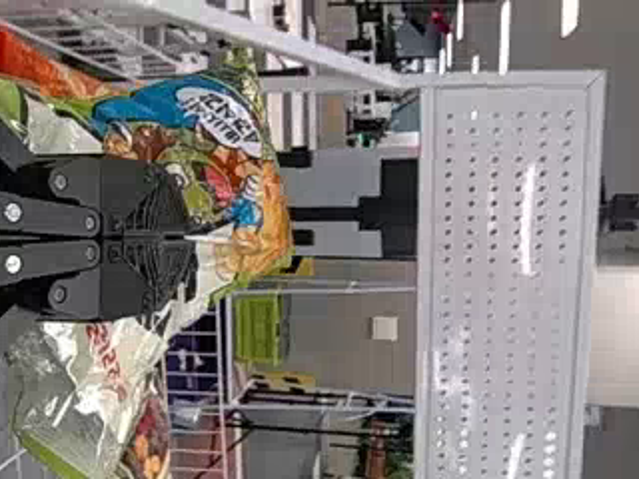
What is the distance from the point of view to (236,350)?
6.393 feet

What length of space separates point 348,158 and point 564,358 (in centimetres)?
173.2

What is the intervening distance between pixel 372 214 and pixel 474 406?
915 millimetres

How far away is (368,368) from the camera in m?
2.20

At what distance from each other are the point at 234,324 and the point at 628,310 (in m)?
1.81

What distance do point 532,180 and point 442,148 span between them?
10.4 cm

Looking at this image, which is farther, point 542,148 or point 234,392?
point 234,392

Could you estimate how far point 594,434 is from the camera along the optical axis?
9.570ft

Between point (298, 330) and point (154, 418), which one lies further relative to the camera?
point (298, 330)

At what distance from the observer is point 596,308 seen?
1.98 m

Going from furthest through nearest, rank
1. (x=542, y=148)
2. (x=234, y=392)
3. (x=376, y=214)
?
(x=234, y=392)
(x=376, y=214)
(x=542, y=148)

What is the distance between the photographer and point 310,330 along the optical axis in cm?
224.1

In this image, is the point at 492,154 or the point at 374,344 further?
the point at 374,344

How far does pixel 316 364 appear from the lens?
2250 mm

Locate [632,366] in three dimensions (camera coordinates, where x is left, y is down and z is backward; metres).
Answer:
(-1.470, 0.597, -1.963)

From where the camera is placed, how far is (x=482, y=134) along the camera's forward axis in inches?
18.31

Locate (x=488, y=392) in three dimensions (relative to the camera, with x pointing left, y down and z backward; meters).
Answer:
(-0.201, 0.182, -0.505)

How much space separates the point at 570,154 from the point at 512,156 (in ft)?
0.20

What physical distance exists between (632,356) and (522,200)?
2029 millimetres

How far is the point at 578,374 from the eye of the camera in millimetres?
488

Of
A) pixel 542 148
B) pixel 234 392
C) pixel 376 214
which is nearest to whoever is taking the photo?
pixel 542 148

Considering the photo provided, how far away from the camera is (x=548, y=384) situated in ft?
1.62

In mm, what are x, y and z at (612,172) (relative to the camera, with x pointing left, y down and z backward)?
(-1965, -450, -2807)
